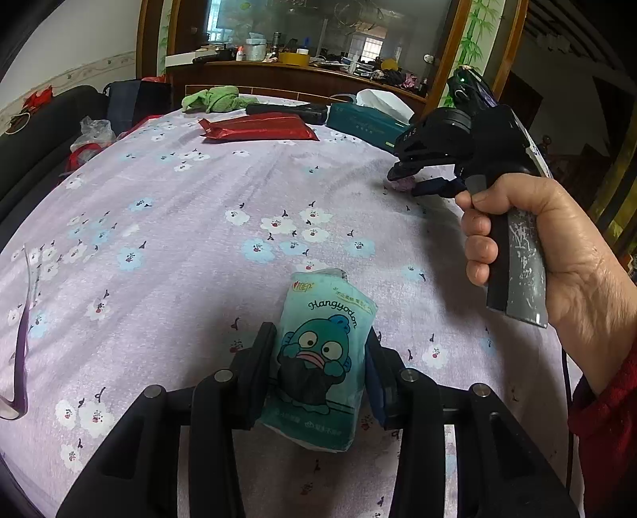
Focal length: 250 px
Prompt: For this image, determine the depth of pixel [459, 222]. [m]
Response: Maybe 0.260 m.

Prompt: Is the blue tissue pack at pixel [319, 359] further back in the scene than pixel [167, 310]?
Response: no

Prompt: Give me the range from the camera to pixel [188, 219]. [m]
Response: 0.176 m, roughly.

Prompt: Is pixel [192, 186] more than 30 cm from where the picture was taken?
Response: no

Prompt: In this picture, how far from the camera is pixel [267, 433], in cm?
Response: 9.4 cm from the camera.

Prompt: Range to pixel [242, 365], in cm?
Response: That's 8.5 cm.

